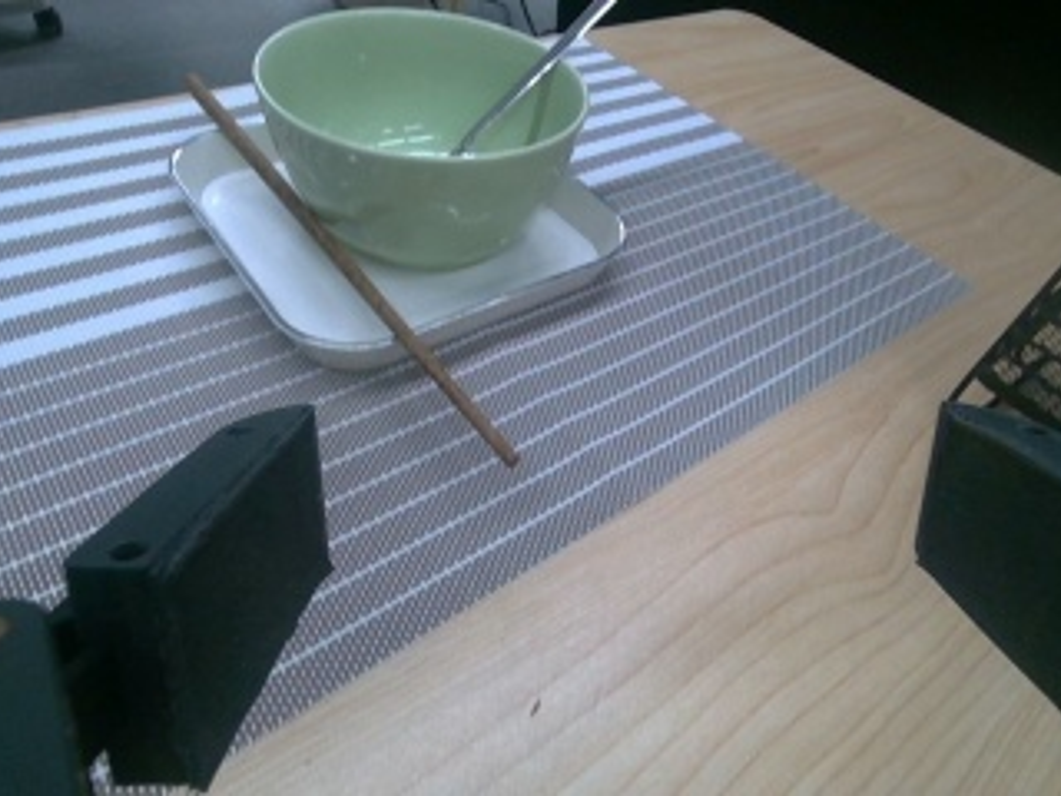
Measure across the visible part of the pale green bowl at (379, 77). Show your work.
Physical size ≈ 10.1 cm
Edge pixels: (273, 139), (571, 139)
Size in pixels = 571 - 273 = 298 px
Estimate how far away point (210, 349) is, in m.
0.25
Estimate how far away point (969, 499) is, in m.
0.08
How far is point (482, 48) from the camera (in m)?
0.31
